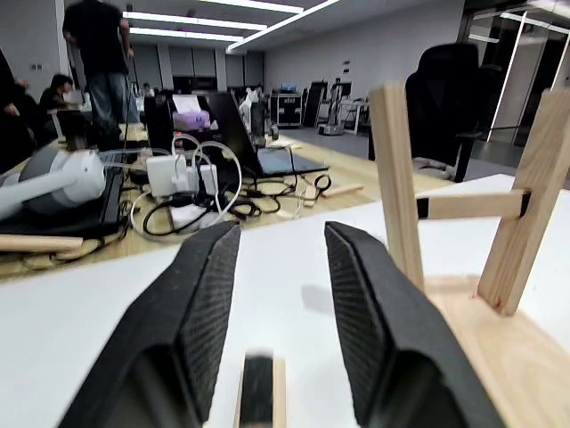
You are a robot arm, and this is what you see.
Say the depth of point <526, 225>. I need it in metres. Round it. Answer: 0.25 metres
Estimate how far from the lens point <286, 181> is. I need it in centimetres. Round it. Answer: 80 centimetres
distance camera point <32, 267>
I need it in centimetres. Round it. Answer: 40 centimetres
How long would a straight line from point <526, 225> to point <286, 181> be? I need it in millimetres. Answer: 603 millimetres
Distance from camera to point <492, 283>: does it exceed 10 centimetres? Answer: yes
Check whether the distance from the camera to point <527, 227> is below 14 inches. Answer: yes
